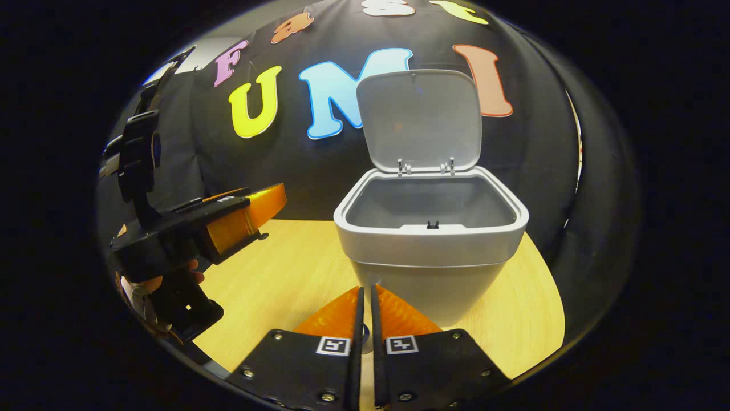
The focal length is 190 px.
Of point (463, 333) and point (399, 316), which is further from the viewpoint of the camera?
point (399, 316)

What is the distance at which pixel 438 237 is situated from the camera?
14.6cm

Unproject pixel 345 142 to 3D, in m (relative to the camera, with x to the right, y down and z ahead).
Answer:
(-0.047, -0.269, 0.506)

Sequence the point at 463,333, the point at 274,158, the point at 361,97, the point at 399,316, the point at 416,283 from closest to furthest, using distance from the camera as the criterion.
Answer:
the point at 463,333 < the point at 399,316 < the point at 416,283 < the point at 361,97 < the point at 274,158

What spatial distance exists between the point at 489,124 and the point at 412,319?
22.97 inches

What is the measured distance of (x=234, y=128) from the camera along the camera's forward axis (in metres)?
0.53

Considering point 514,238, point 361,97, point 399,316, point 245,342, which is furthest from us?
point 245,342

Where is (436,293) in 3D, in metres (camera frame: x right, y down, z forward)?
(0.092, 0.098, 0.204)

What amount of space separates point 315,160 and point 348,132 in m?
0.16

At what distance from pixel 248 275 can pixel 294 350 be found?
537mm

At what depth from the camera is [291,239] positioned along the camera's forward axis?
64.8cm

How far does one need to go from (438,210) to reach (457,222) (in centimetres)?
6.1

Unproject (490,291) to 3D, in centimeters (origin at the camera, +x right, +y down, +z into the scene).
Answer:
(29.7, 17.8, 32.7)

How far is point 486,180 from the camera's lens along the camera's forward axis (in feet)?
0.73

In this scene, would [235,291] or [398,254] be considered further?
[235,291]

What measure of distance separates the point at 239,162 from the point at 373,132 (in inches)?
26.88

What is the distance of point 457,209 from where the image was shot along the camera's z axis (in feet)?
1.12

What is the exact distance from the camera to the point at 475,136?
225 millimetres

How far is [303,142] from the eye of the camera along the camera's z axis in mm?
536

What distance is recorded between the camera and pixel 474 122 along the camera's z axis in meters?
0.21

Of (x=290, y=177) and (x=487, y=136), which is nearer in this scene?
(x=487, y=136)

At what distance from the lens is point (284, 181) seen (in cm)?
66.0

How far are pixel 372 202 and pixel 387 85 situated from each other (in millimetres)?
227
